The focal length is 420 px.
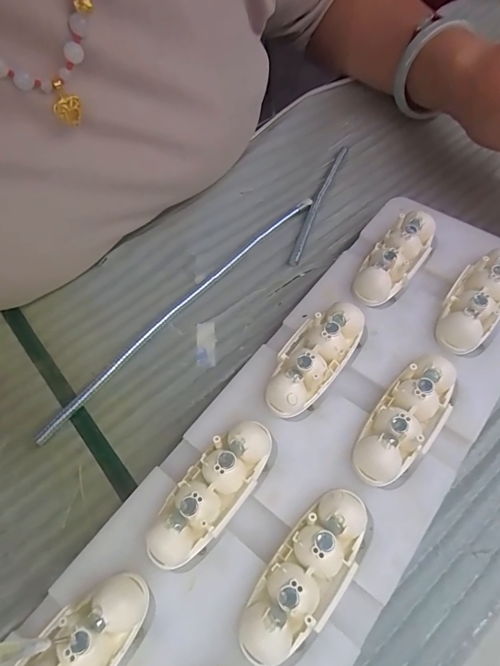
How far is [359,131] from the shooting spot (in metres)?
0.313

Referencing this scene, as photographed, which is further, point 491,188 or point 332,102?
point 332,102

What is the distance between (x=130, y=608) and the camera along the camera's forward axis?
0.144 meters

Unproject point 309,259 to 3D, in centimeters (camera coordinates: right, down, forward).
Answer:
(3.7, -4.5, 25.6)

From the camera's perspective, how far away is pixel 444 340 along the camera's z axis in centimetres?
19.5

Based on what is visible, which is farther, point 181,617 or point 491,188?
point 491,188

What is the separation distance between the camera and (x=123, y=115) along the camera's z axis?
0.208 metres

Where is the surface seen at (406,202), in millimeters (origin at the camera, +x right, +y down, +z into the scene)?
(93, -78, 249)

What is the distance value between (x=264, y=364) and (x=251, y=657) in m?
0.110

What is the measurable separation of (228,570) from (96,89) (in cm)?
21.4

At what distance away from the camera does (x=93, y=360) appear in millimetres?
232

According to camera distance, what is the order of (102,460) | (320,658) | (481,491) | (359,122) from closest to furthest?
(320,658) → (481,491) → (102,460) → (359,122)

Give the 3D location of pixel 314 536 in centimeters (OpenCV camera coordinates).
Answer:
(2.3, 7.2, 14.7)

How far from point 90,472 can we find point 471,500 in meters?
0.172

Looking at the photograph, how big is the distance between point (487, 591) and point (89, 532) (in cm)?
16.6

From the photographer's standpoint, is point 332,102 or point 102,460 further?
point 332,102

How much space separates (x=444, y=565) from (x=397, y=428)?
62mm

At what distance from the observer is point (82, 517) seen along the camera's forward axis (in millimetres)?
187

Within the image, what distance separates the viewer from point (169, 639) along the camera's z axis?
0.480 feet

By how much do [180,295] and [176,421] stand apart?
76 mm

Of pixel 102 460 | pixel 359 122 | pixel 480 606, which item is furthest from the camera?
pixel 359 122

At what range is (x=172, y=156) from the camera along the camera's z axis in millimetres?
235

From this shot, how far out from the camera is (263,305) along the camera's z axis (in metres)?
0.242
